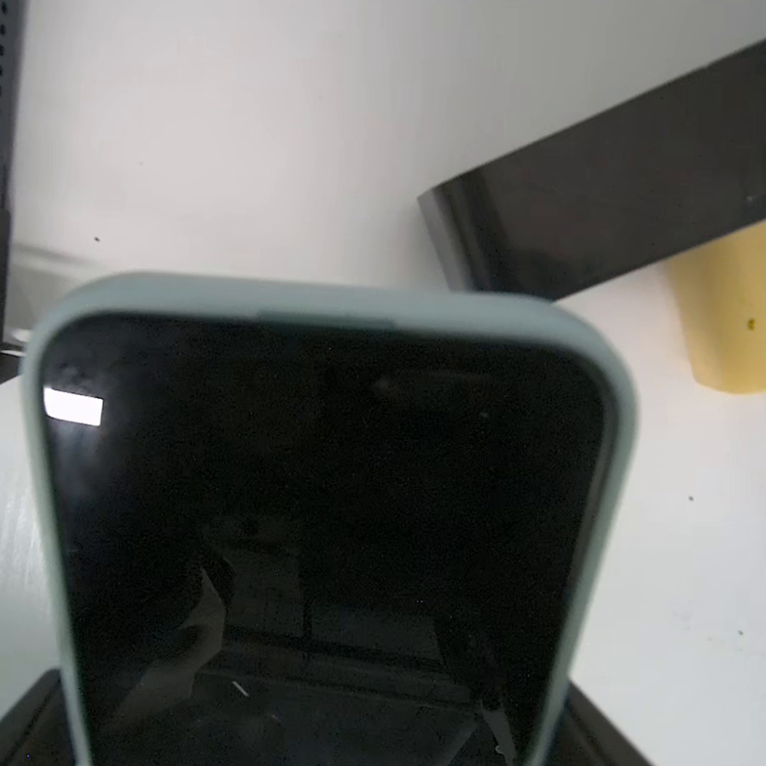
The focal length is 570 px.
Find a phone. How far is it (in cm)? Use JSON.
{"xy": [316, 611], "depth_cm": 8.4}
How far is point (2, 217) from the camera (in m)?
0.175
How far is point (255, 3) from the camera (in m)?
0.162
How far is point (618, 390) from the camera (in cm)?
7.0
